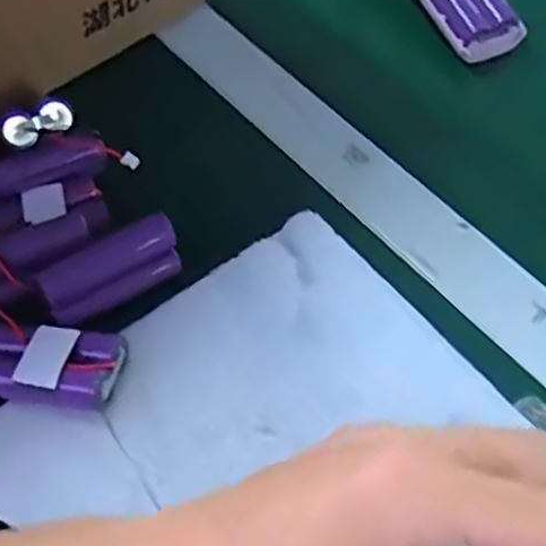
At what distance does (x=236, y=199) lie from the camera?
38.3 centimetres

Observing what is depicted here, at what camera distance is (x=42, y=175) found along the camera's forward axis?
374mm

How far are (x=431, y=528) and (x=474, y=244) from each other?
24.3 centimetres

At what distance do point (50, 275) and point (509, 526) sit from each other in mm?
226

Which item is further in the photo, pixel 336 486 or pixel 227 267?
pixel 227 267

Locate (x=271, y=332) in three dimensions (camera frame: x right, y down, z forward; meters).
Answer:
(-0.001, 0.028, 0.353)

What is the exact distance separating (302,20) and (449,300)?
0.290 meters

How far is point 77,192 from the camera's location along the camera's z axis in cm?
38.9

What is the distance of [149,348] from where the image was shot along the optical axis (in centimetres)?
34.3

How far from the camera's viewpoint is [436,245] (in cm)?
39.3

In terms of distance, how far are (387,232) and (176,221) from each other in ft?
0.344

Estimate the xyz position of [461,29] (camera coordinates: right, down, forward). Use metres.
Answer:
(0.109, -0.142, 0.470)

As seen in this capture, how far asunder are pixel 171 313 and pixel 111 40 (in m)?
0.186

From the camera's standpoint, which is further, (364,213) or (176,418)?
(364,213)

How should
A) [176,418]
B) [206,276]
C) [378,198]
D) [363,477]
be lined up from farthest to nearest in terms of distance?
[378,198] → [206,276] → [176,418] → [363,477]

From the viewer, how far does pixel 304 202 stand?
390 millimetres

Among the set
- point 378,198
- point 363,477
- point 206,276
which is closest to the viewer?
point 363,477

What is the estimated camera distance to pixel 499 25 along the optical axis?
1.551 feet

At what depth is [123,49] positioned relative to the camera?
0.458m

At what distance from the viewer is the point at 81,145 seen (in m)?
0.377

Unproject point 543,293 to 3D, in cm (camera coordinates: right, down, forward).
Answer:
(12.8, 1.0, 38.3)

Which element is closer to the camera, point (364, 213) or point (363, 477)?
point (363, 477)

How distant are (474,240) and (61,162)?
21.0 centimetres
